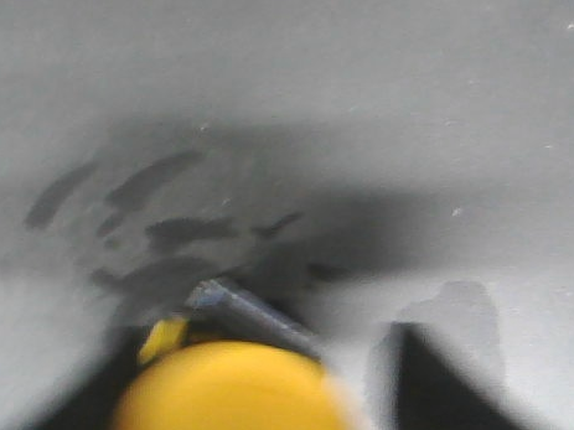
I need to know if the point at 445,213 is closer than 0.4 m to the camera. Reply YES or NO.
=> YES
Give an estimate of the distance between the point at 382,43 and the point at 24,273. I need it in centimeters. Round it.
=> 12
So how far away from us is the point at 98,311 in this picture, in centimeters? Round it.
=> 17
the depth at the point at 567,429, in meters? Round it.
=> 0.18
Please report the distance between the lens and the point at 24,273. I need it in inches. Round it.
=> 7
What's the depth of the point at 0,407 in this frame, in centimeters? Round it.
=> 17
